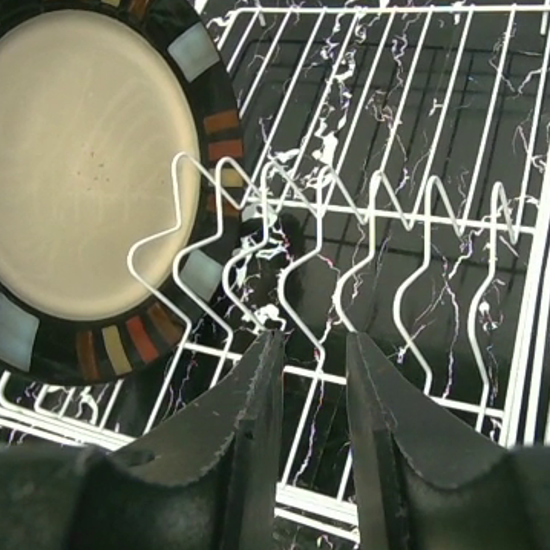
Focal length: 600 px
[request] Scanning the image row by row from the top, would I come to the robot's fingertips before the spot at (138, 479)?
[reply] Yes.
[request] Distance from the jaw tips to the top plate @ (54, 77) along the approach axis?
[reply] 17.7 cm.
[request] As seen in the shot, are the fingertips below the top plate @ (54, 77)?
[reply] Yes.
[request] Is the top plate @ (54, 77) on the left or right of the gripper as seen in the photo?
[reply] Left.
